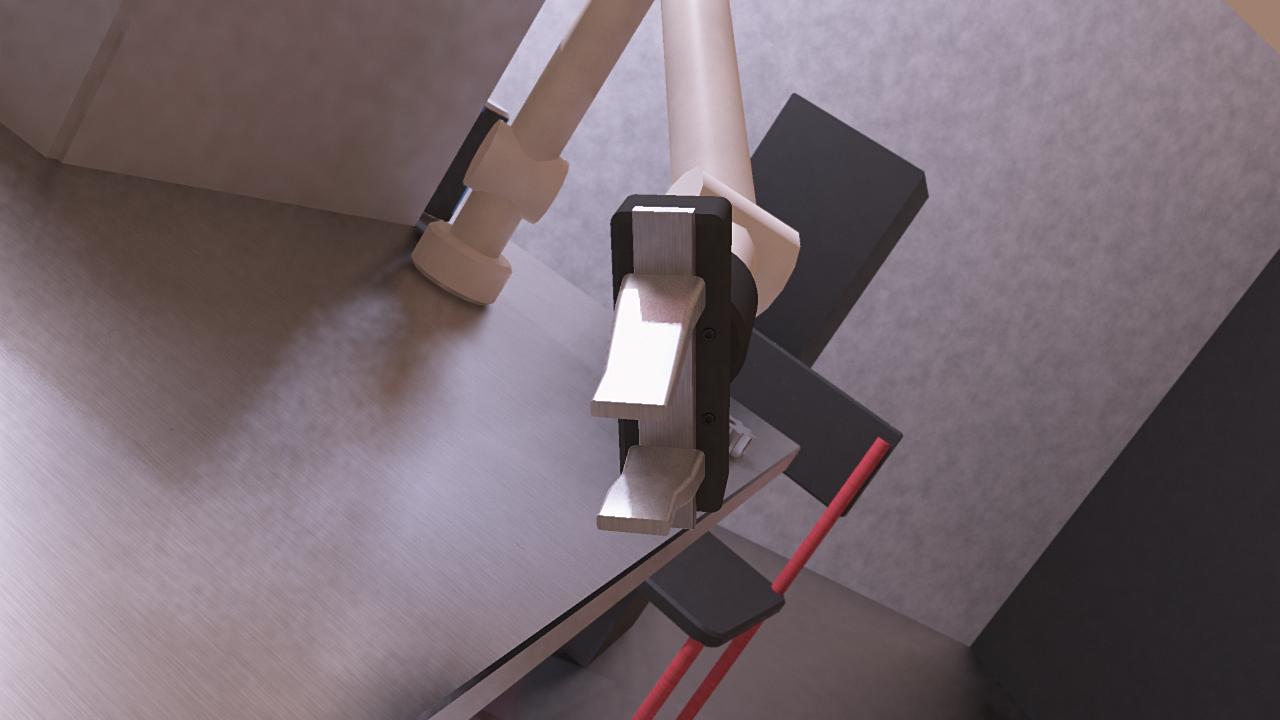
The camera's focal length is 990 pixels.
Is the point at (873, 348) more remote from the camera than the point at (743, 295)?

yes

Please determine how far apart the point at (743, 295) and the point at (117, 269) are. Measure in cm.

roughly 27.5 centimeters

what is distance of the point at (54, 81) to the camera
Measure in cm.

roughly 50.5 centimeters

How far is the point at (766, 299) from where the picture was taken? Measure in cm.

roughly 48.4 centimeters

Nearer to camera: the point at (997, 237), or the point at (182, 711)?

the point at (182, 711)

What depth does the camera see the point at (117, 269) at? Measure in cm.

roughly 43.8 centimeters

